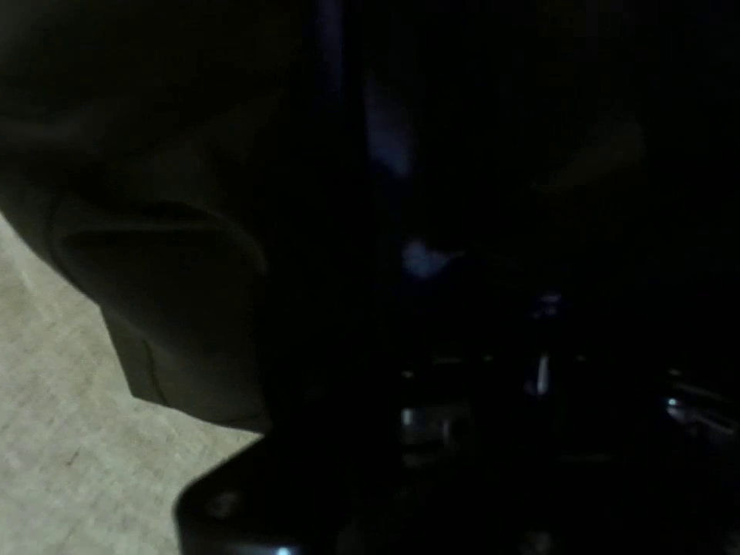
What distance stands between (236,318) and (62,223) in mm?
47

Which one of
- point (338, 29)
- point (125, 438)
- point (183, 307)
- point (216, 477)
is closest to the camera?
point (216, 477)

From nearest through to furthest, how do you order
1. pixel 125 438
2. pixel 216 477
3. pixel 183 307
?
pixel 216 477
pixel 183 307
pixel 125 438

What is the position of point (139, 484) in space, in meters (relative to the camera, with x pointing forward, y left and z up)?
(0.185, 0.073, -0.066)

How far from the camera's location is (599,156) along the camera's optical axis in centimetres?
12.5

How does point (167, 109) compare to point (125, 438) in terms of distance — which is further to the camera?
point (125, 438)

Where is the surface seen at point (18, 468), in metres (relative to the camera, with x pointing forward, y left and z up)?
(0.150, 0.089, -0.049)

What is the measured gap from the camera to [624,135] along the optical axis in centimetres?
12.3

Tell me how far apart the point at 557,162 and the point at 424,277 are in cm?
4.1

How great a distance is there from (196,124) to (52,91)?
3.1 cm

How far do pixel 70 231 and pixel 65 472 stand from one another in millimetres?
69

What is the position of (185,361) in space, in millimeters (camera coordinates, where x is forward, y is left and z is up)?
(166, 53, -24)

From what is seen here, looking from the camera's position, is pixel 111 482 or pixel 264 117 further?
pixel 111 482

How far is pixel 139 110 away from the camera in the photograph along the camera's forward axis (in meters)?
0.14

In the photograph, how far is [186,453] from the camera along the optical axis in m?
0.21

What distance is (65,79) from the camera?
0.13 metres

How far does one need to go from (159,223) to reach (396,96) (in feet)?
0.22

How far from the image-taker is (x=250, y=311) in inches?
6.00

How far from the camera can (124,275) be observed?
0.15m

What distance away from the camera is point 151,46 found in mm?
128

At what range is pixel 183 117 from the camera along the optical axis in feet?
0.46

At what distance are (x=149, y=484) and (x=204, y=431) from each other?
0.03 meters

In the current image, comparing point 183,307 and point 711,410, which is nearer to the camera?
point 711,410
